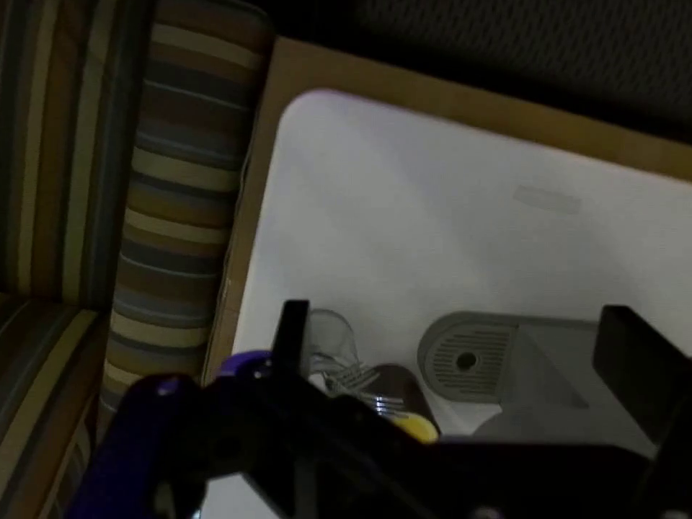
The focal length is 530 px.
[INFO] measured depth of the point at <485, 46>: 632 mm.
[INFO] the point at <481, 137>/the point at <622, 338> farther from lens: The point at <481, 137>.
[INFO] range to the point at <246, 132>: 628 mm.
[INFO] lens-to-point at <457, 334> distance: 616 mm.
[INFO] Distance (the point at <246, 132>, the point at <485, 46>): 303 mm.
